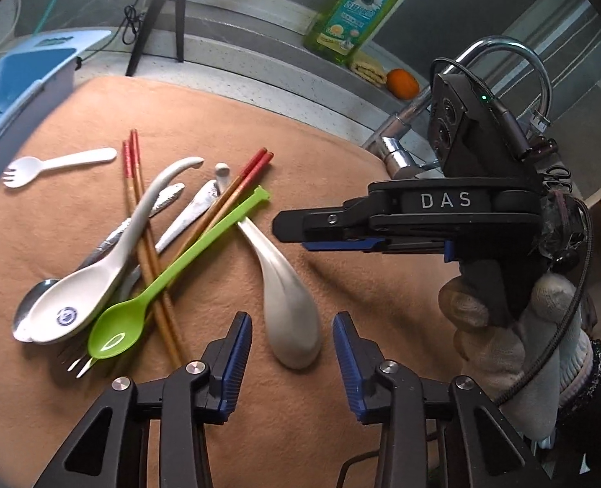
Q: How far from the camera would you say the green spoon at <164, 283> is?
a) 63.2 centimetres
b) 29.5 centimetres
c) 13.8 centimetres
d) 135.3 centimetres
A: c)
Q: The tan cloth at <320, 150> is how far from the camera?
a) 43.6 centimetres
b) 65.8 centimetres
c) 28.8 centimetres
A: c)
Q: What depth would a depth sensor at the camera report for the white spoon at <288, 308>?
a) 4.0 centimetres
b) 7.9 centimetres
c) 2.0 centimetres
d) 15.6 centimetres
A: d)
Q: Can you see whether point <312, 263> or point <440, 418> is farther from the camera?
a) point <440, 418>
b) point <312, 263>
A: b)
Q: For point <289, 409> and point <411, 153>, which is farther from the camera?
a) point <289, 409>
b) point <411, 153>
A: b)
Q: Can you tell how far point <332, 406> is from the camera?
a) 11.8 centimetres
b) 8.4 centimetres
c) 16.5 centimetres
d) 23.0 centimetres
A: c)
